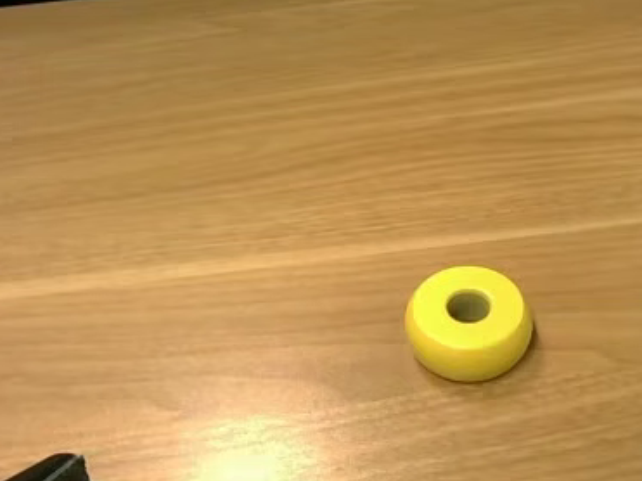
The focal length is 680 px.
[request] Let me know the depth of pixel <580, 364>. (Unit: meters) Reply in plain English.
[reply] The depth is 0.246 m.
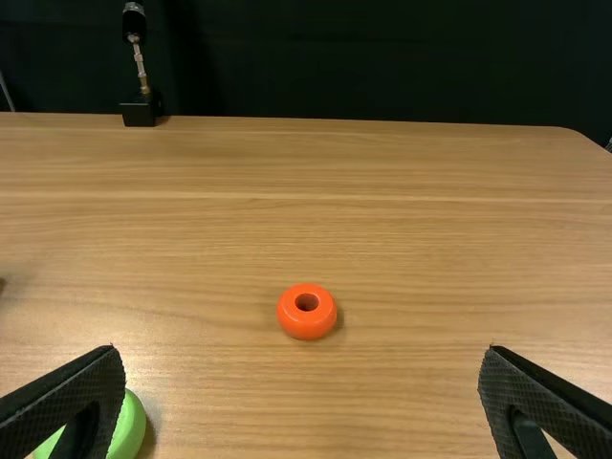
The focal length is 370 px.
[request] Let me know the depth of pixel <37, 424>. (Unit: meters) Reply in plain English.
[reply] The depth is 0.066 m.
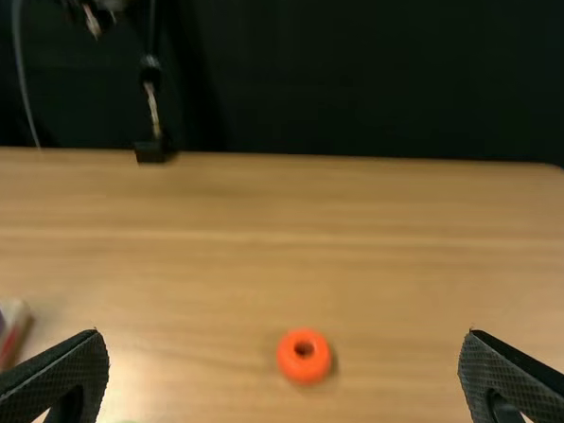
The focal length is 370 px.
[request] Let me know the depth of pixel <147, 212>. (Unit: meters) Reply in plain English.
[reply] The depth is 0.485 m.
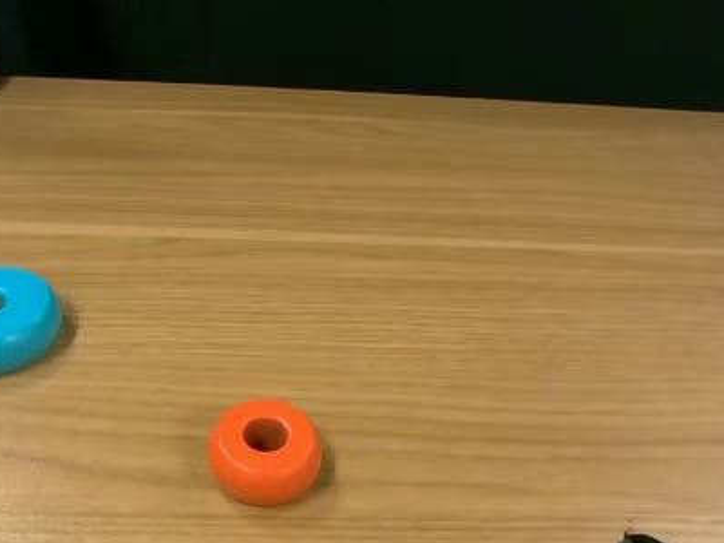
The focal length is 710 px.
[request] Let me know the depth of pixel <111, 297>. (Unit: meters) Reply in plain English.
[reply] The depth is 0.347 m.
